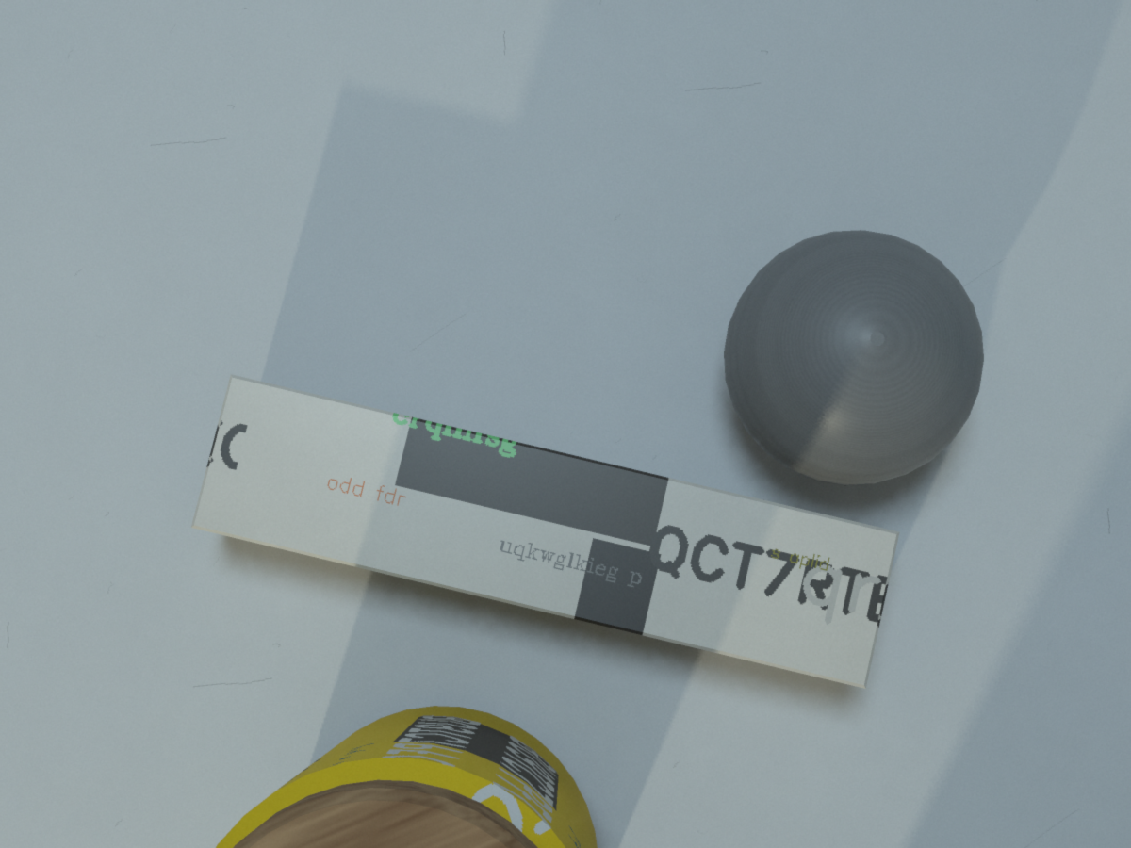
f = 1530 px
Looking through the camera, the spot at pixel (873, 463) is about 38.3 centimeters away.
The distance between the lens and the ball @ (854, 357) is 36.9 centimeters.
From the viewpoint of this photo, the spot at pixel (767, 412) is 38.4 centimeters away.
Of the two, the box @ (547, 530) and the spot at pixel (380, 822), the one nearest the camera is the spot at pixel (380, 822).
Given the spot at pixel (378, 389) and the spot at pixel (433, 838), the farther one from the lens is the spot at pixel (378, 389).
